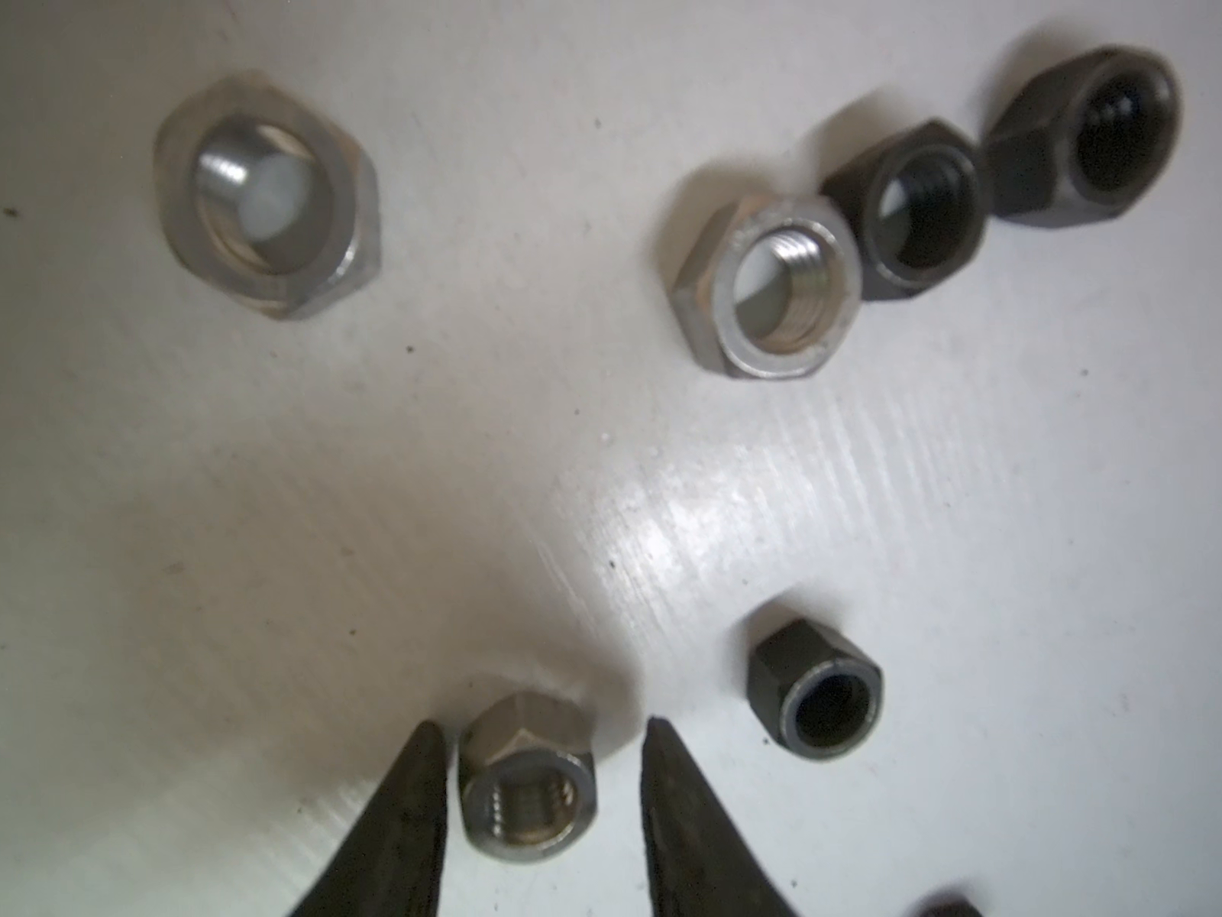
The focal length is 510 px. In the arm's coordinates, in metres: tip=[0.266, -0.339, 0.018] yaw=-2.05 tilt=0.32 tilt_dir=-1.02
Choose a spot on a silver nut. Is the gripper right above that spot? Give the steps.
Silver nut: at (526, 773)
Where the gripper would land: (549, 745)
Offset right in the picture: about -0.004 m
Offset up in the picture: about -0.002 m
Picture right, in the arm's axes = (cos(yaw), sin(yaw)) = (cos(-2.05), sin(-2.05)) = (-0.461, -0.887)
Picture up, in the arm's axes = (-sin(yaw), cos(yaw)) = (0.887, -0.461)
Move = offset right * picture right + offset up * picture up = -0.004 * (-0.461, -0.887) + (-0.002) * (0.887, -0.461) = (0.000, 0.004) m
New position = tip + move = (0.266, -0.339) + (0.000, 0.004) = (0.266, -0.335) m
Length of the move = sqrt(0.000^2 + 0.004^2) = 0.004 m
Lined up (within 0.02 m)? 0.004 < 0.02, so yes
